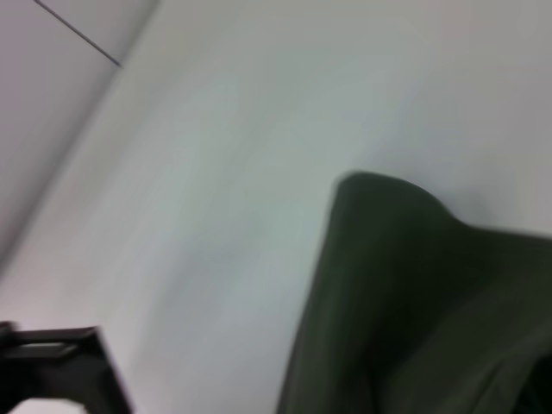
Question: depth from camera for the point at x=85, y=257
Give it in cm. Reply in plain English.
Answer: The range from the camera to the point at x=85, y=257 is 53.3 cm.

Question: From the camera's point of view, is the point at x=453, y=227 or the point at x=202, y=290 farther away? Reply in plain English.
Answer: Between the point at x=202, y=290 and the point at x=453, y=227, the more distant from the lens is the point at x=202, y=290.

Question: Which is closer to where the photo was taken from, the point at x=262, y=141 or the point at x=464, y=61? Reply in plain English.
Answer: Of the point at x=262, y=141 and the point at x=464, y=61, nearest the camera position is the point at x=464, y=61.

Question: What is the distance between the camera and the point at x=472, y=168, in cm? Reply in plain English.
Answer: The image puts the point at x=472, y=168 at a depth of 30.4 cm.

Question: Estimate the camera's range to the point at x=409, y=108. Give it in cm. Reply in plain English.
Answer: The estimated depth of the point at x=409, y=108 from the camera is 35.2 cm.

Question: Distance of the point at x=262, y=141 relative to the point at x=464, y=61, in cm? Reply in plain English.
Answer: From the point at x=464, y=61 to the point at x=262, y=141 it is 16.9 cm.

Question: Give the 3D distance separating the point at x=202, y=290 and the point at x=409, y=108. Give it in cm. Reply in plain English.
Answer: The point at x=202, y=290 and the point at x=409, y=108 are 20.5 cm apart.

